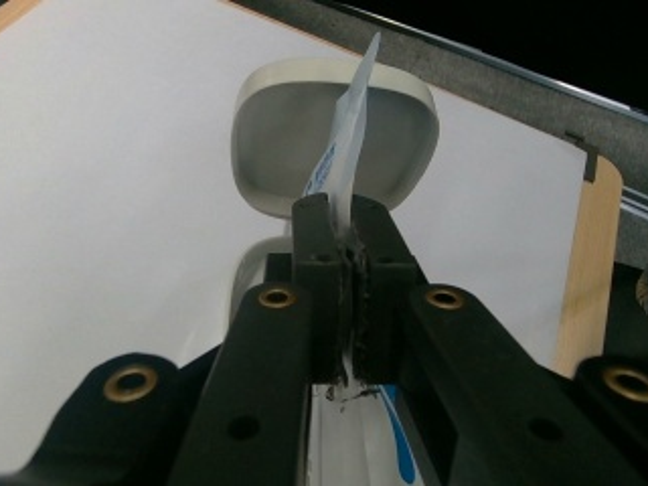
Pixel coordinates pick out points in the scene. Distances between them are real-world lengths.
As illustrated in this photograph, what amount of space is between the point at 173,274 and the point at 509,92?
1394 mm

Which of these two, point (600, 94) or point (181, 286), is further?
point (600, 94)

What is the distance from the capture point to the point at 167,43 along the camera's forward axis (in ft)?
1.261

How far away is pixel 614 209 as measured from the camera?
397 millimetres

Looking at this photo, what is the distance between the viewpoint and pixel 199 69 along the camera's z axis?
14.78 inches

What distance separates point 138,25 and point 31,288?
10.22 inches

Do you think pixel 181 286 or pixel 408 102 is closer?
pixel 408 102

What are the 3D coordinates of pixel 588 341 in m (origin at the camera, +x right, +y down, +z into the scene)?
(0.190, 0.071, 0.323)

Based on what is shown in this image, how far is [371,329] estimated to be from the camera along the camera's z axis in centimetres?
8.8

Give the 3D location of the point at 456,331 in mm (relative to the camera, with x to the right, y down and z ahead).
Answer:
(21, 14, 70)

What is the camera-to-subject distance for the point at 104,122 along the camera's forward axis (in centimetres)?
33.4

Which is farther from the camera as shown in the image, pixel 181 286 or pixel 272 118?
pixel 181 286

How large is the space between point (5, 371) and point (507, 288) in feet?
1.082

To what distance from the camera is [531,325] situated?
0.314m

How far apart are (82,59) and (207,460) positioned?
0.410m

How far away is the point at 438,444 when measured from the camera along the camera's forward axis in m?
0.070

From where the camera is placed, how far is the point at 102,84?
1.153ft
